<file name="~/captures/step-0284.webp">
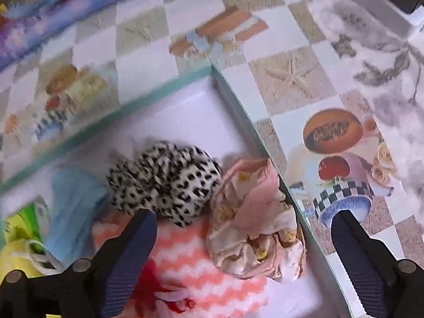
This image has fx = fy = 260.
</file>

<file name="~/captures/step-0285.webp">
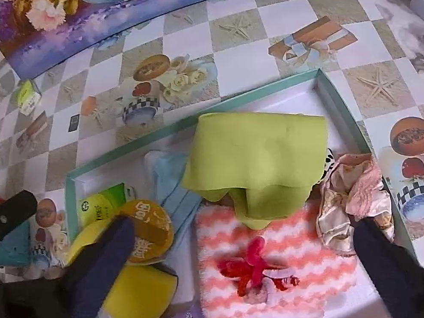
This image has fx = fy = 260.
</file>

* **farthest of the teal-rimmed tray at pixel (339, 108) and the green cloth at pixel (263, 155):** teal-rimmed tray
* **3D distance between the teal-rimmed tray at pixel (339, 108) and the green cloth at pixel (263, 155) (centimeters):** 9.9
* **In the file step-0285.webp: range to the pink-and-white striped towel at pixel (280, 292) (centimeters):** 17.4
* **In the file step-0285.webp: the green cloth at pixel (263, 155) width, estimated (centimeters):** 9.2
